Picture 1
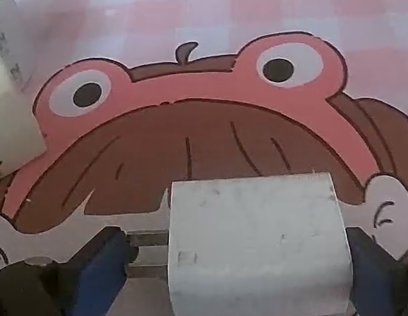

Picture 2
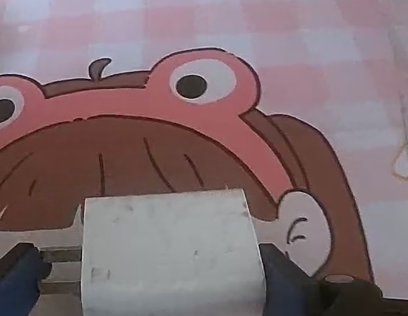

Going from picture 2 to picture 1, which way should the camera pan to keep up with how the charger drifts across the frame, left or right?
right
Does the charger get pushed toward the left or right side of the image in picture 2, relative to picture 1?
left
